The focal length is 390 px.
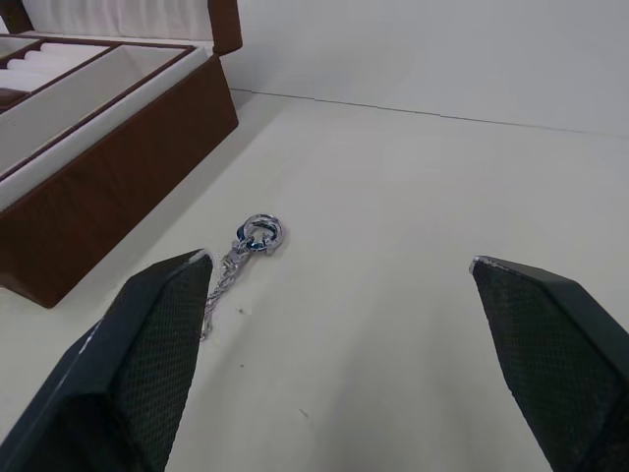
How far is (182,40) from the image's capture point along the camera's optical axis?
26.6 cm

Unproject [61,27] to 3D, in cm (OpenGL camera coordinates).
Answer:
(-20.9, 17.5, -31.5)

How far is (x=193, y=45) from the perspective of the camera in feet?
0.762

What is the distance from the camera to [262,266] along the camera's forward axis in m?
0.179

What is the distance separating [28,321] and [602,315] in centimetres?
21.5

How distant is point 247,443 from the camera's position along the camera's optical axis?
126 millimetres

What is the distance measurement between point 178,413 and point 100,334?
2.5 centimetres

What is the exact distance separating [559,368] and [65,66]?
303mm

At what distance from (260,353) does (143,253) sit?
91 millimetres

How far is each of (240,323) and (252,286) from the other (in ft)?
0.061

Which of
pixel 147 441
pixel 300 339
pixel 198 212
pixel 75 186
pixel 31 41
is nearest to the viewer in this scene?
pixel 147 441

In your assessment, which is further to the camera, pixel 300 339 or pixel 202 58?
pixel 202 58

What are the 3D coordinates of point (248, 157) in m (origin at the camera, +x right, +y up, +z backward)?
(-0.041, 0.050, -0.246)

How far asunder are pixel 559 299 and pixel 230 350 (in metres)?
0.117

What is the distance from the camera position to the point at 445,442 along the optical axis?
0.351 feet

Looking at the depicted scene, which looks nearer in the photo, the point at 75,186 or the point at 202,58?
the point at 75,186

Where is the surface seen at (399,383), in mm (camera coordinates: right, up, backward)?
(29, -50, -129)

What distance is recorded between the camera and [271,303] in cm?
16.4

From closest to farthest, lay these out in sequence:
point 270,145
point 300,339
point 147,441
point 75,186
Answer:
point 147,441
point 300,339
point 75,186
point 270,145

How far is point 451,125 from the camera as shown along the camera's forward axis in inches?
9.32

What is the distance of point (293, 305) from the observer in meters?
0.162

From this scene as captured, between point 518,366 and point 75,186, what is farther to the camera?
point 75,186

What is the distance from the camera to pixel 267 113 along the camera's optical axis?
0.923 ft
